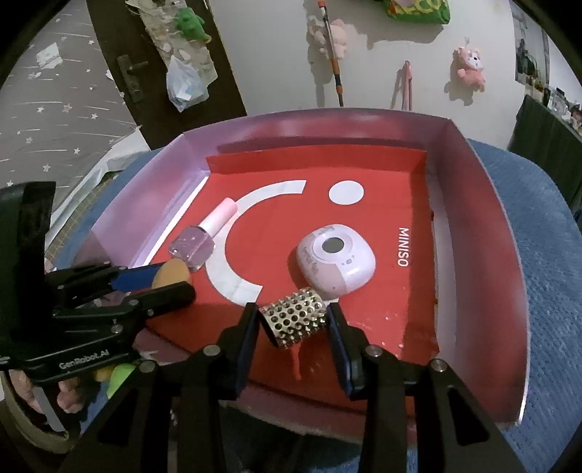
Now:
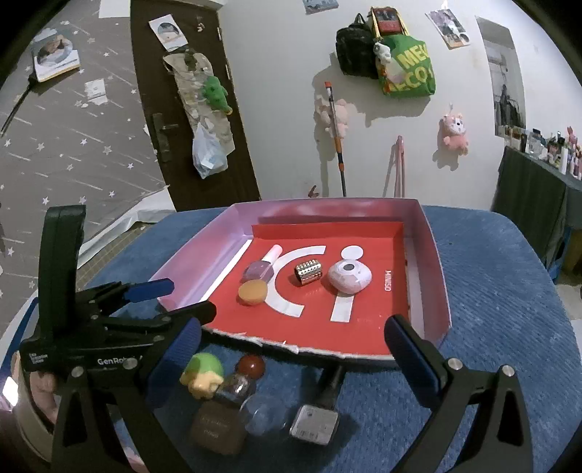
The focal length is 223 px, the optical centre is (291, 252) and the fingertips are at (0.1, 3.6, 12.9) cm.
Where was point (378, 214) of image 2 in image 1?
[388, 136]
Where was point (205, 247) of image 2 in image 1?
[148, 194]
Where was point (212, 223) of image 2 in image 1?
[152, 161]
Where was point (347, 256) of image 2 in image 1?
[339, 199]
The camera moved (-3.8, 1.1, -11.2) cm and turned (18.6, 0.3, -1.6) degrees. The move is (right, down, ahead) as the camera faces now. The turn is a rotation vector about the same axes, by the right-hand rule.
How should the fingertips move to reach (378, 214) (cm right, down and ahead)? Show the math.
In image 1: (388, 136)
Lens distortion: too large to triangulate
Depth by eye ≈ 31.3 cm
Right of the camera ≈ 12.9 cm
Down from the camera ≈ -5.7 cm
Offset = (right, down, depth) - fingertips = (12.9, -5.7, 31.3) - (0.1, 3.6, 12.9) = (12.8, -9.3, 18.4) cm
Between the fingers? no
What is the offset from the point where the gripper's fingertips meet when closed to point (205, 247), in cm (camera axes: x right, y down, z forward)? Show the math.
In image 1: (148, 194)
Lens distortion: too large to triangulate
Depth by eye ≈ 33.8 cm
Right of the camera ≈ -13.7 cm
Down from the camera ≈ -0.8 cm
Offset = (right, down, depth) - fingertips = (-13.7, -0.8, 33.8) - (0.1, 3.6, 12.9) = (-13.8, -4.4, 20.9) cm
Between the fingers? no
